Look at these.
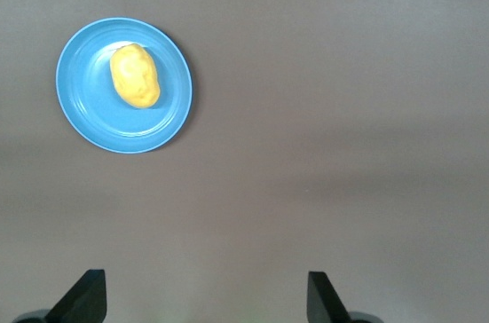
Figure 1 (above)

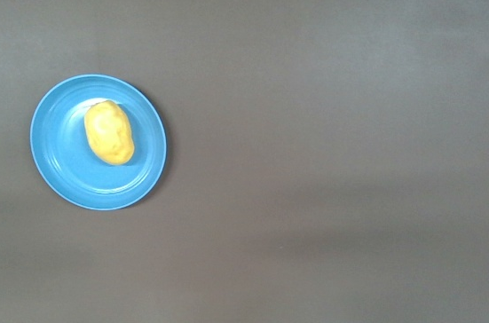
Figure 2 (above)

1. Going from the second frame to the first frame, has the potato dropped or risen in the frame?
risen
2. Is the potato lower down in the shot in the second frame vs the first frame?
yes
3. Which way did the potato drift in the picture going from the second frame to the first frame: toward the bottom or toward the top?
toward the top
